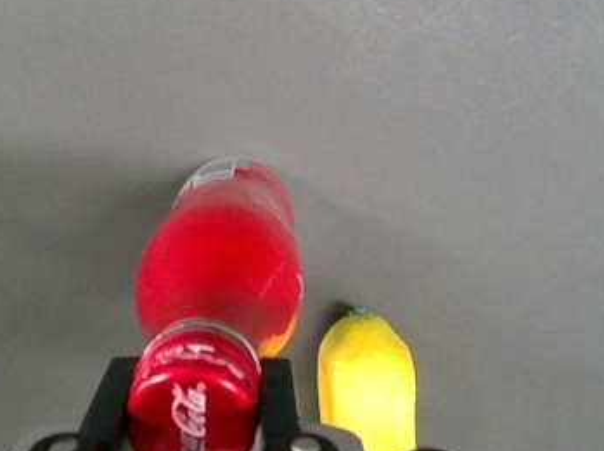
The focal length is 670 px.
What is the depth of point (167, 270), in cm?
17.5
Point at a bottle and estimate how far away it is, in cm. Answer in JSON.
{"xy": [218, 275], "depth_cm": 17.0}
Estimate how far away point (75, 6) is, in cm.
28.8
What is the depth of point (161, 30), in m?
0.289
